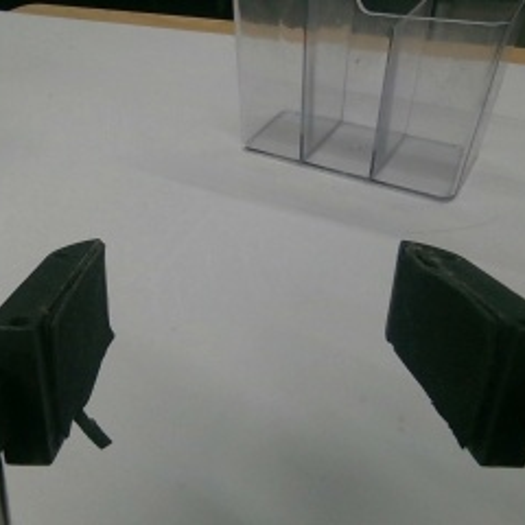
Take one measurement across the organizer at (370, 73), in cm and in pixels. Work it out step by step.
Real size ≈ 12.6 cm
Opposite edges: (241, 99), (493, 99)
Apparent size = 493 - 241 = 252 px
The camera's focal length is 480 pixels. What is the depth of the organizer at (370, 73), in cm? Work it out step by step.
Distance from the camera = focal length · real size / apparent size = 480 · 12.6 / 252 = 24.0 cm
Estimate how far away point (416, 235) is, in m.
0.225
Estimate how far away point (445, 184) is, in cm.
23.3
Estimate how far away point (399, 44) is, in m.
0.203
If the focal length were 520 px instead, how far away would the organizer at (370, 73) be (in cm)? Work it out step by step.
Distance from the camera = focal length · real size / apparent size = 520 · 12.6 / 252 = 26.0 cm
